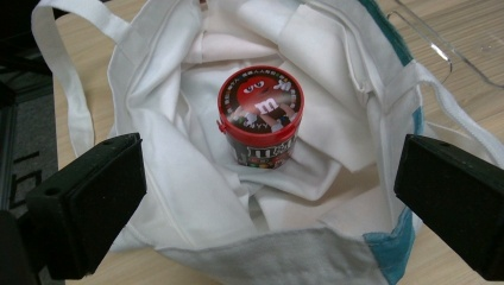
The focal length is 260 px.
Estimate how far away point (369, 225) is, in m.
0.17
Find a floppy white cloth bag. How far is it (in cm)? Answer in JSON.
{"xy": [293, 220], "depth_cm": 20.8}
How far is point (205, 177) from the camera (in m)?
0.19
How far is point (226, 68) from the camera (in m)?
0.30
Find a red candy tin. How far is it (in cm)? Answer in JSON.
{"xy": [262, 101], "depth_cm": 18.8}
